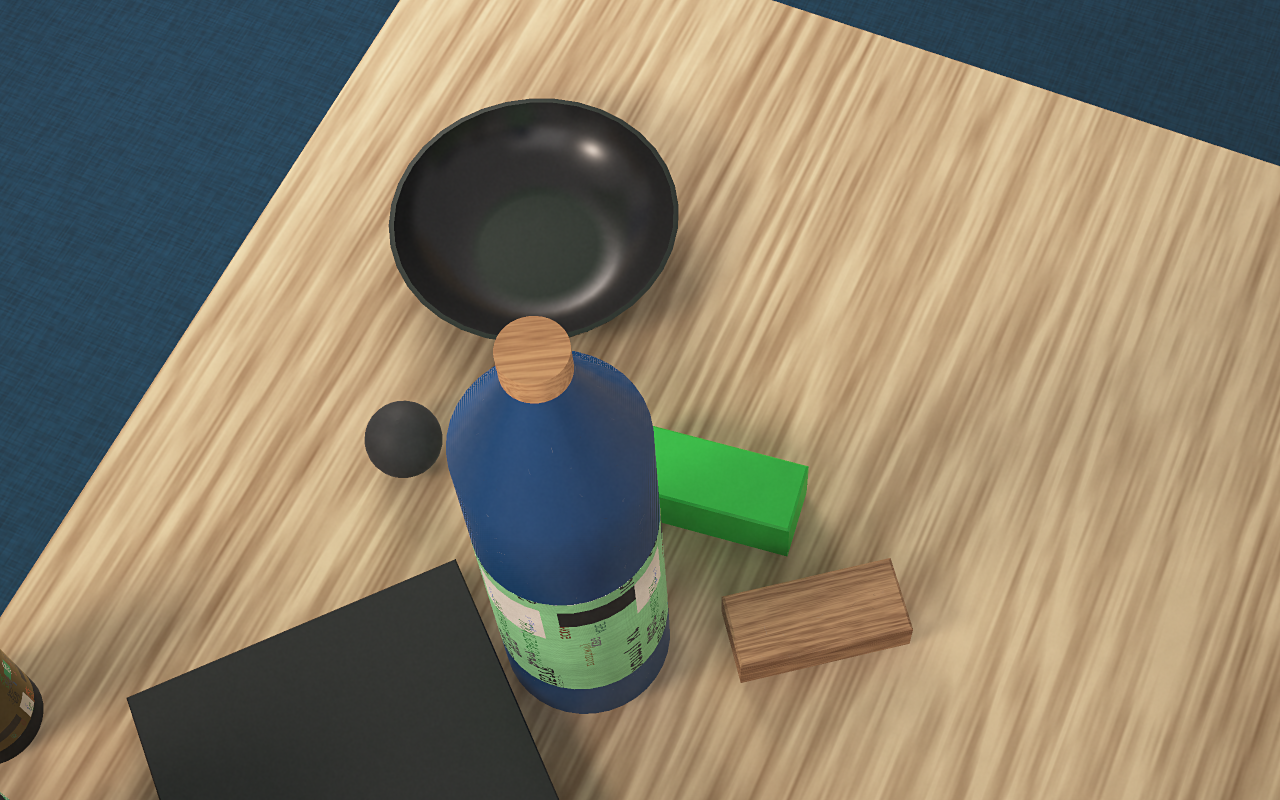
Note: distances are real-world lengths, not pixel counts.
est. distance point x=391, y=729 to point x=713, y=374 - 27.2 centimetres
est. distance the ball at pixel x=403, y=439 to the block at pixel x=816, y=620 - 24.1 centimetres
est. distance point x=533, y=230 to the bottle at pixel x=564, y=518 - 37.8 centimetres
